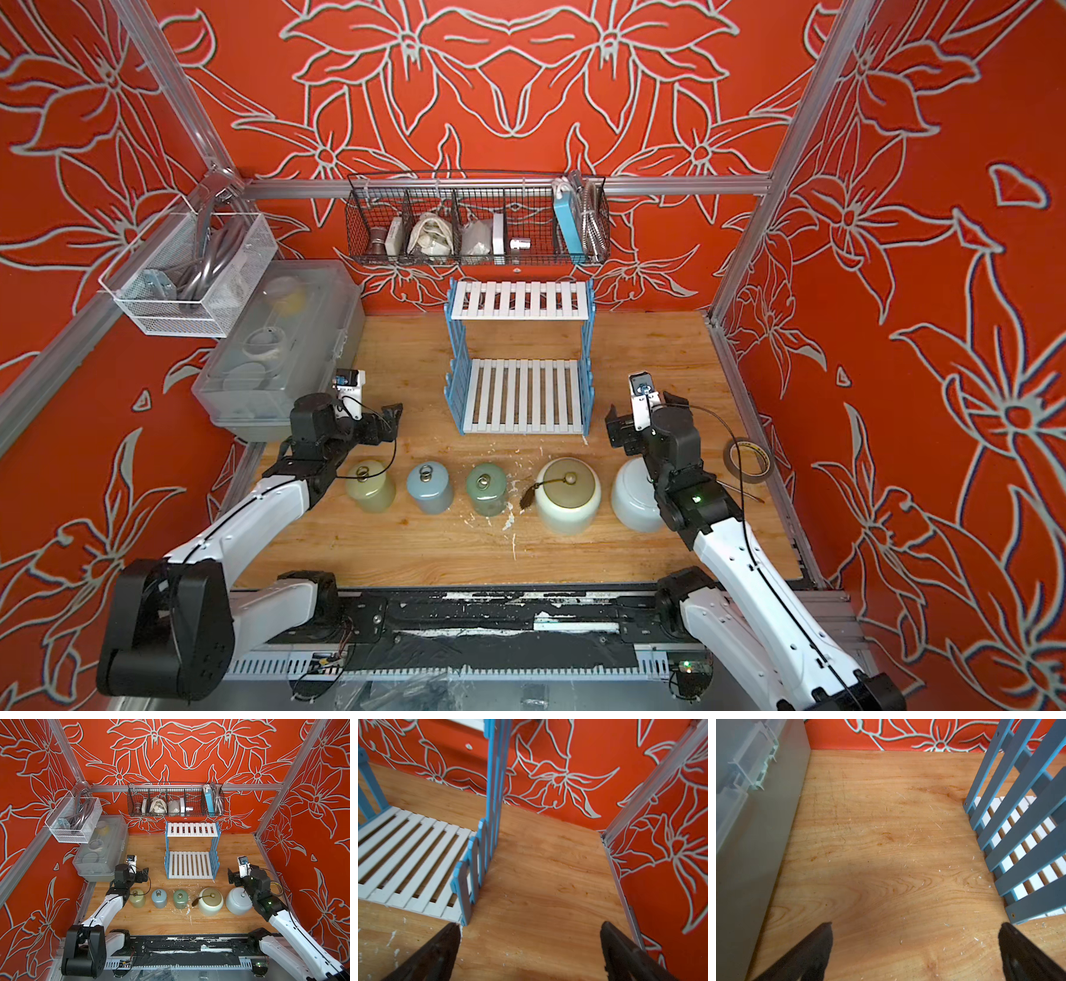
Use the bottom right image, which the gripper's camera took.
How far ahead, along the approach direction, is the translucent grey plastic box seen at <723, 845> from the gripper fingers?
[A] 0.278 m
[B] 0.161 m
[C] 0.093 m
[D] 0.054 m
D
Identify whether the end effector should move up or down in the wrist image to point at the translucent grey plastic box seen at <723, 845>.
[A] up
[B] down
A
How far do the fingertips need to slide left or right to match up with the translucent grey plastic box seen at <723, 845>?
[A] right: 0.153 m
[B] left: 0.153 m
B
